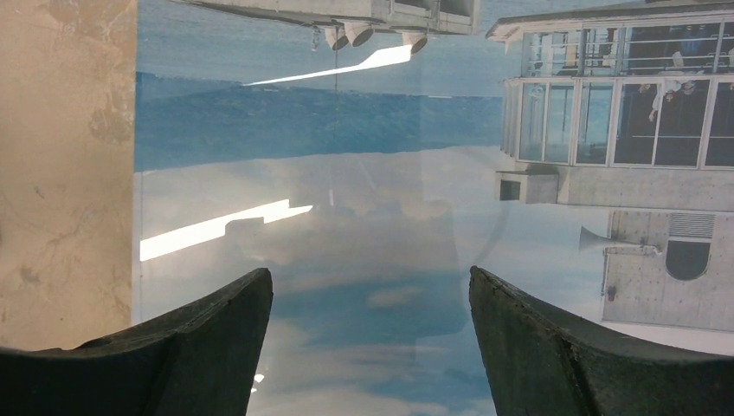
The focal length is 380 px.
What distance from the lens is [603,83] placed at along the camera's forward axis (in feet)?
0.525

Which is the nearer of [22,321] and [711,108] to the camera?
[711,108]

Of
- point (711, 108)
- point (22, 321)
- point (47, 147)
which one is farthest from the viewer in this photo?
point (22, 321)

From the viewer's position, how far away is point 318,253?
0.624ft

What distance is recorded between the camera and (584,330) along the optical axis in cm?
8.3

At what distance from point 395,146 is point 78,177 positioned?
0.249 metres

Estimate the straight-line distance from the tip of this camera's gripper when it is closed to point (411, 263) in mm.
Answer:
44

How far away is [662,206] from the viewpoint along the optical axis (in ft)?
0.529

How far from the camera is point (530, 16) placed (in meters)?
0.169

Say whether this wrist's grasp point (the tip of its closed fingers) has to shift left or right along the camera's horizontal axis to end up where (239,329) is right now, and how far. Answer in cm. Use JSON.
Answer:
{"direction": "left", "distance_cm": 3.8}

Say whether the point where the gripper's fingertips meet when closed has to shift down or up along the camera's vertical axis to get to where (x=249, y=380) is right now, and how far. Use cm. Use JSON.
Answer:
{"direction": "down", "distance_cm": 2.8}

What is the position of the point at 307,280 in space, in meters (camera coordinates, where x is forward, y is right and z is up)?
(0.191, -0.034, -0.034)

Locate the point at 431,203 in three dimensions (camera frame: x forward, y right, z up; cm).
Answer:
(18.5, 2.8, 0.5)

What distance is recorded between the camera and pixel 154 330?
0.082 metres

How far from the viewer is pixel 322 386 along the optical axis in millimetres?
193

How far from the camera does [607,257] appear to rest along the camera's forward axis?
169 mm

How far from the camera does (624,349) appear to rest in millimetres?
68

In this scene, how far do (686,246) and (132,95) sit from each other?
0.324 metres

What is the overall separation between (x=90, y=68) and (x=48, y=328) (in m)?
0.223

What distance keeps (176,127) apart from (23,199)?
20.9 cm

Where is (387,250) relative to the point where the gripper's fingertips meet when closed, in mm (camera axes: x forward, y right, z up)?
(40, 8, 8)

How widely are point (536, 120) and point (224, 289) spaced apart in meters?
0.146

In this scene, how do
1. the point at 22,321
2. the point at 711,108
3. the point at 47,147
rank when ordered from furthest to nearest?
the point at 22,321
the point at 47,147
the point at 711,108

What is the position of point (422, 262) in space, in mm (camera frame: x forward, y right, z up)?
(186, 24, -24)

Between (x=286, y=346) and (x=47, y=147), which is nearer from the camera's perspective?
(x=286, y=346)

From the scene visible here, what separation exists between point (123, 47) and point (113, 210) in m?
0.113

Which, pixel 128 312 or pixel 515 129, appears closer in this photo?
pixel 515 129
